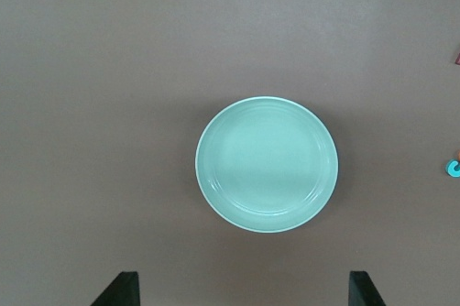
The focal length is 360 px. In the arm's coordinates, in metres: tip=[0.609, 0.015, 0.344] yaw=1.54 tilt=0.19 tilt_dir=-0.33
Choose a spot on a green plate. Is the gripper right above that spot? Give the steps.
Green plate: pixel (267, 164)
Where the gripper would land: (274, 122)
Gap right in the picture: about -0.011 m
Gap up in the picture: about -0.060 m
Picture right, in the arm's axes = (cos(yaw), sin(yaw)) = (cos(1.54), sin(1.54)) = (0.031, 1.000)
Picture up, in the arm's axes = (-sin(yaw), cos(yaw)) = (-1.000, 0.031)
Move = gap right * picture right + gap up * picture up = -0.011 * (0.031, 1.000) + (-0.060) * (-1.000, 0.031) = (0.060, -0.013) m
Target = tip + move = (0.609, 0.015) + (0.060, -0.013) = (0.669, 0.002) m
Distance to move = sqrt(0.060^2 + (-0.013)^2) = 0.061 m
Lined up (within 0.02 m)? 0.061 >= 0.02, so no
